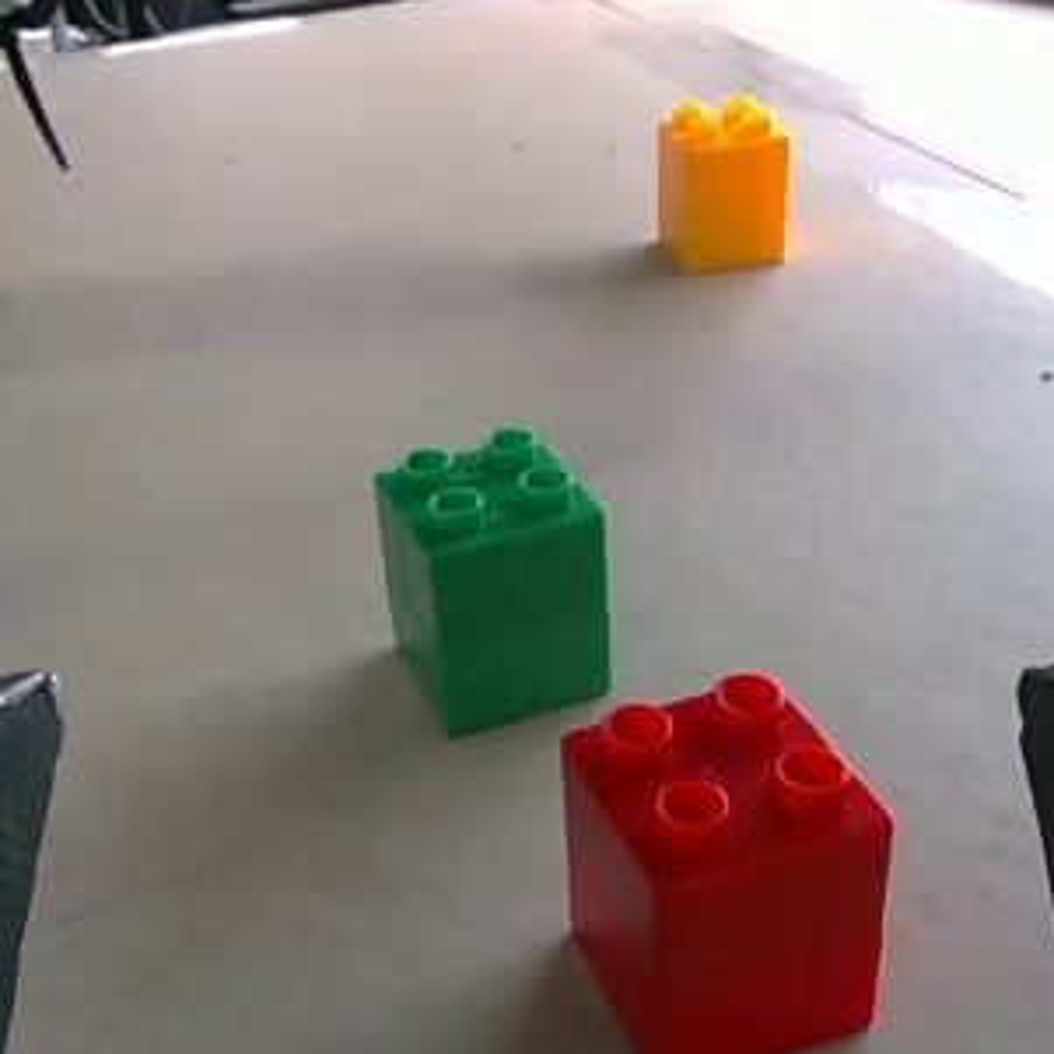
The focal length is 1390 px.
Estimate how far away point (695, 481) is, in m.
0.294
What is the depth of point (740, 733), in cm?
17.2
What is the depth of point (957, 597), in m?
0.251
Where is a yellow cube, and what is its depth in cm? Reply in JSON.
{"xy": [723, 183], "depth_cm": 37.8}
